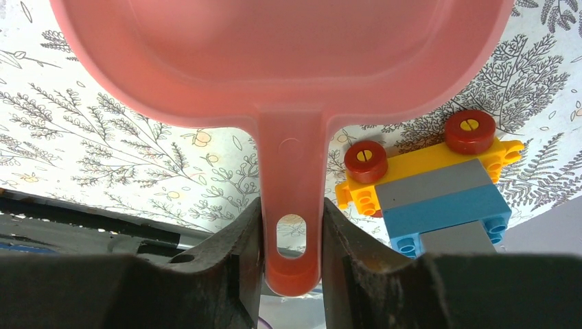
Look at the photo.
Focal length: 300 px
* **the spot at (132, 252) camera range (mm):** 292
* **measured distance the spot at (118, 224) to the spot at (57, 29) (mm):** 181
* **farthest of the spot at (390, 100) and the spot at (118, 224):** spot at (118, 224)
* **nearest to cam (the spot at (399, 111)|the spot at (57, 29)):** spot at (399, 111)
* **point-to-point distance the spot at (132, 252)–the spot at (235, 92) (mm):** 246
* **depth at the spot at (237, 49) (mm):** 124
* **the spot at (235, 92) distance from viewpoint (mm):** 122
